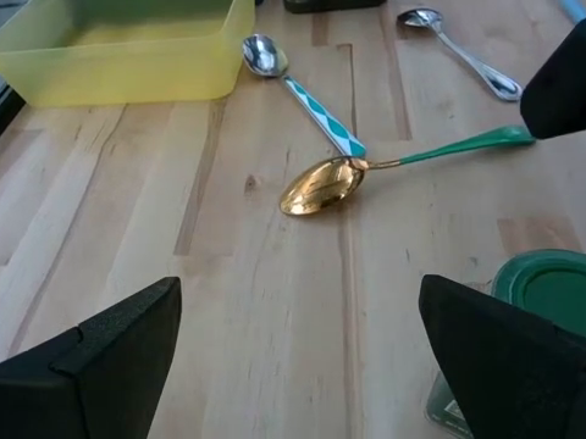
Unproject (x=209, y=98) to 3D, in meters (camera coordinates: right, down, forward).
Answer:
(-0.082, -0.119, 0.383)

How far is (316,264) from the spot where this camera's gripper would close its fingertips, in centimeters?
15.1

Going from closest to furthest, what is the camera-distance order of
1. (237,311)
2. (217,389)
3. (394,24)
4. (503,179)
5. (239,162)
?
(217,389)
(237,311)
(503,179)
(239,162)
(394,24)

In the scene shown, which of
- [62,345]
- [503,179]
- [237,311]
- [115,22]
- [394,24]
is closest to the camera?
[62,345]

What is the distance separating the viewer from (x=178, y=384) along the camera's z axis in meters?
0.219

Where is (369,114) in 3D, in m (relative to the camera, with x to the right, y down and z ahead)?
(0.065, -0.092, 0.348)

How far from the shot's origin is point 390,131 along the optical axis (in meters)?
0.332

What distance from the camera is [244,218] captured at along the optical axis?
0.949 ft

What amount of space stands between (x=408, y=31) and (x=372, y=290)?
0.309m

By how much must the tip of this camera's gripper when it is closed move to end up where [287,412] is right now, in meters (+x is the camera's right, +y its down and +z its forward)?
(-0.006, 0.081, 0.096)

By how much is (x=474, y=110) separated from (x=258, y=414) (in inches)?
11.36

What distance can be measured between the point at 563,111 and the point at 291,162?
0.605 ft

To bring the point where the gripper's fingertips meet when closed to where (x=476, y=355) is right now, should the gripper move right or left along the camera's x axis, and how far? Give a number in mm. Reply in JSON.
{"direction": "right", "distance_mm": 36}

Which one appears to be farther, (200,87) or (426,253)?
(200,87)

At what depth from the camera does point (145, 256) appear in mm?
276

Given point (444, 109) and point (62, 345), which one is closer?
point (62, 345)

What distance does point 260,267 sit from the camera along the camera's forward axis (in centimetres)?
26.2

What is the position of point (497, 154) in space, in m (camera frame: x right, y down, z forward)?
(0.152, -0.049, 0.305)

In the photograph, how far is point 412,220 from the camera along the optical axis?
10.83 inches

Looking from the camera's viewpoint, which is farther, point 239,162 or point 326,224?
point 239,162

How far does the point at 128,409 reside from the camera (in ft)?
0.242

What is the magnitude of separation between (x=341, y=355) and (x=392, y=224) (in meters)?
0.098

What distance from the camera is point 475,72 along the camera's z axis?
370 millimetres

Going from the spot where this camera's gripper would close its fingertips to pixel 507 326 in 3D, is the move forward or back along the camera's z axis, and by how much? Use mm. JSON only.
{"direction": "back", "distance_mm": 33}

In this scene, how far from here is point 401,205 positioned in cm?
28.4

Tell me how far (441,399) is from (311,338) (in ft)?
0.238

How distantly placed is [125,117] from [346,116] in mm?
215
